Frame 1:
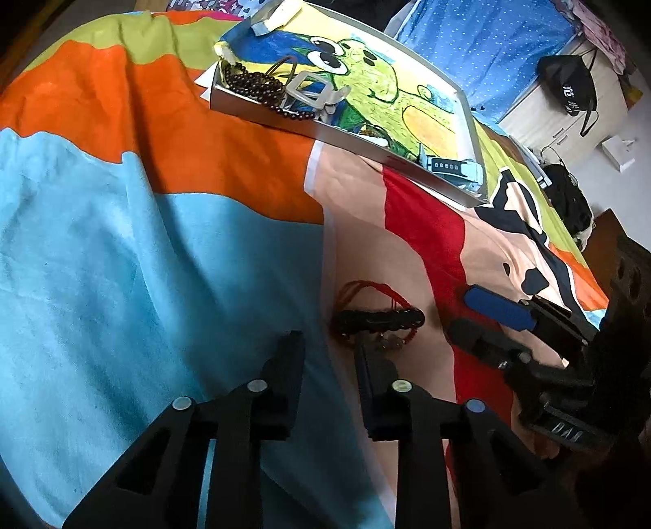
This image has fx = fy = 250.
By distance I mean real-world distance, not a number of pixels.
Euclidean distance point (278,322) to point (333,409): 2 inches
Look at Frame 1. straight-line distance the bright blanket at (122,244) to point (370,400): 5 inches
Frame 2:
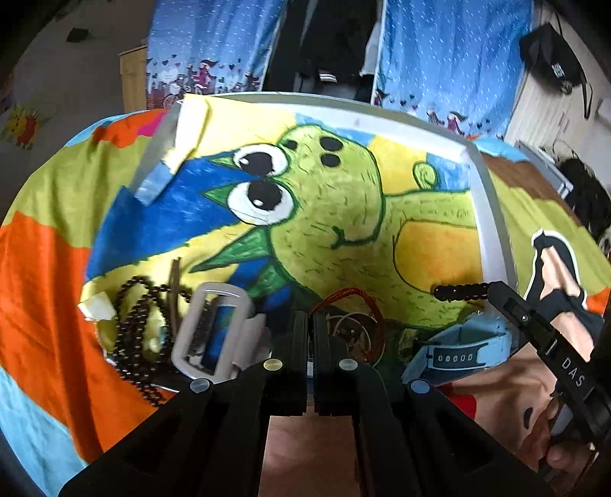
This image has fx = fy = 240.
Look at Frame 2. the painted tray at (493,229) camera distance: 8 inches
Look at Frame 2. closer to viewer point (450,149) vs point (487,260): point (487,260)
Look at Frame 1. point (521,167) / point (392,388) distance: 27 inches
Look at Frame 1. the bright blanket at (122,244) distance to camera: 3 inches
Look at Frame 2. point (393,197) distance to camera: 8 inches
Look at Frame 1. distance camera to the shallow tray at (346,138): 8 inches
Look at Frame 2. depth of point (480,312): 7 inches
